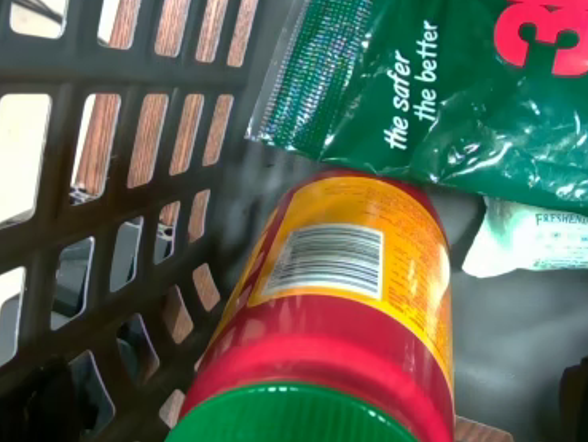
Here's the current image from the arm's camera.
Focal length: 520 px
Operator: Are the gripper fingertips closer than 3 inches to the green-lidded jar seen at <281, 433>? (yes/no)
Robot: yes
